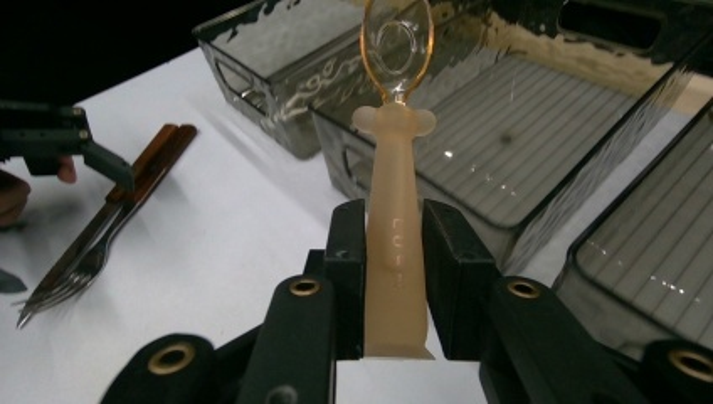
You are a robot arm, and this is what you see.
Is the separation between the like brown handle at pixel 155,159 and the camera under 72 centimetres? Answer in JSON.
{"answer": true}

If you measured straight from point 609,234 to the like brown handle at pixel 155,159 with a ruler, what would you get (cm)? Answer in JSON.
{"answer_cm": 36.4}

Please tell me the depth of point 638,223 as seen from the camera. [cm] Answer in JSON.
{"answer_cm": 23.2}

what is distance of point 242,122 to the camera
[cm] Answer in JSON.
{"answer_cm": 36.4}

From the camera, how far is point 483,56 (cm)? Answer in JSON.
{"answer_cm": 34.8}

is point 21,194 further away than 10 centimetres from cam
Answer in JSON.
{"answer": true}

